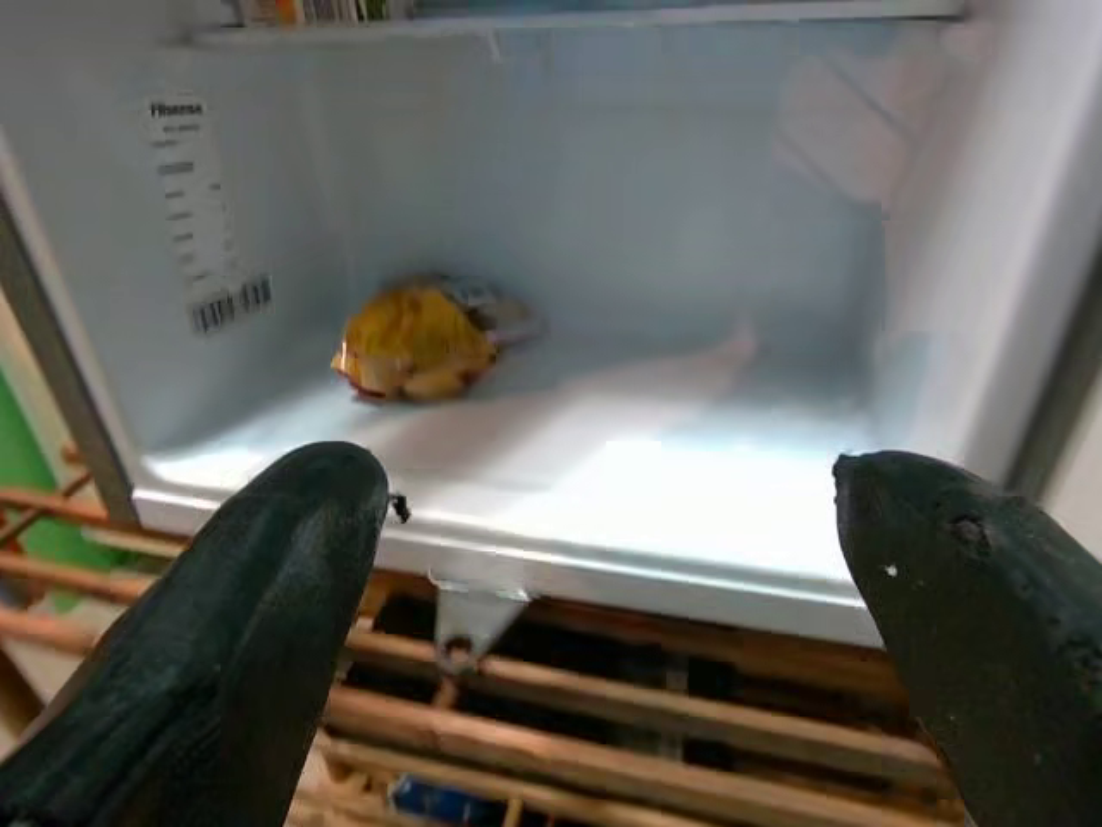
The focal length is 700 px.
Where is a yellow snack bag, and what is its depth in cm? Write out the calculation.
Location: (419, 341)
Endpoints: (384, 290), (473, 384)
Apparent span = sqrt((473 - 384)^2 + (384 - 290)^2) = 129 px
True span ≈ 7.7 cm
Distance from the camera = focal length * true span / apparent span = 700 * 7.7 / 129 = 41.8 cm
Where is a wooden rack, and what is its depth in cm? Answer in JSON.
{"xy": [620, 688], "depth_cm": 27.5}
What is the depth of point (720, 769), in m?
0.263
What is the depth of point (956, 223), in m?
0.247
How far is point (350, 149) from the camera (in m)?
0.439
